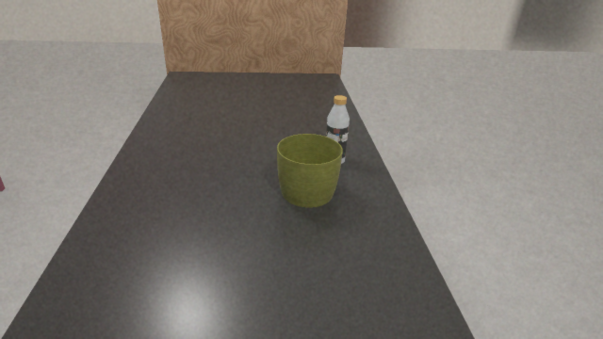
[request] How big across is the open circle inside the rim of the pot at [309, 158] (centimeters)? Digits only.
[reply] 14
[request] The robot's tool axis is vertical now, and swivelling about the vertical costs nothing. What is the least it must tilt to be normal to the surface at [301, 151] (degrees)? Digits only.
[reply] 87
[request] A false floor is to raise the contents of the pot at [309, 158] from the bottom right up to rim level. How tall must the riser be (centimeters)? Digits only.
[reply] 11
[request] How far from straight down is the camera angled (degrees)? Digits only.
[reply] 59
